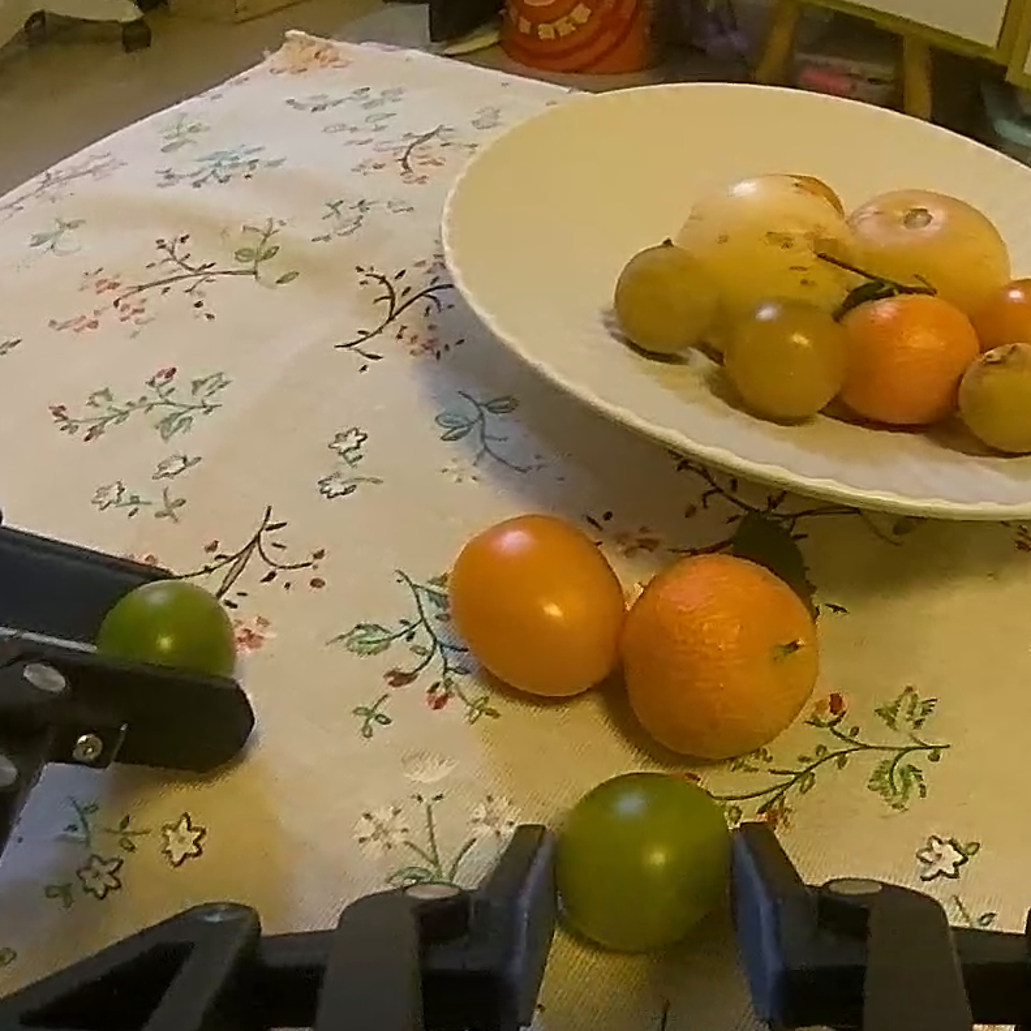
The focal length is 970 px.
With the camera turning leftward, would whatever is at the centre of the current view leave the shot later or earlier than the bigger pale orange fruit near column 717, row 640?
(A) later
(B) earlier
A
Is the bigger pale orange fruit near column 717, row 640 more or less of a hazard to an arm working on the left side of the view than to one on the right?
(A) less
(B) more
A
